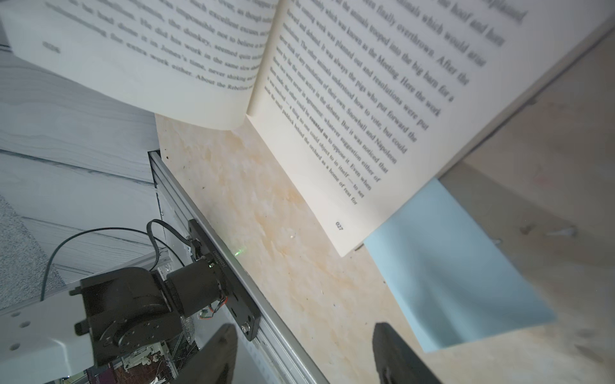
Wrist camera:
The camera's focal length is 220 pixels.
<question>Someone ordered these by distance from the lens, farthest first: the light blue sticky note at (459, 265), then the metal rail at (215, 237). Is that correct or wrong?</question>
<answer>wrong</answer>
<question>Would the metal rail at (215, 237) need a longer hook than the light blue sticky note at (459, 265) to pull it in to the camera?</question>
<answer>yes</answer>
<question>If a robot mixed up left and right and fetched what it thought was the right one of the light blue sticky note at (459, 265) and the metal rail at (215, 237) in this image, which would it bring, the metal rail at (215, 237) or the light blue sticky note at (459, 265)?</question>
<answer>the metal rail</answer>
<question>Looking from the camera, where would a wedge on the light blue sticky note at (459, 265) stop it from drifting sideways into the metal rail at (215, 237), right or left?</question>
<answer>left</answer>
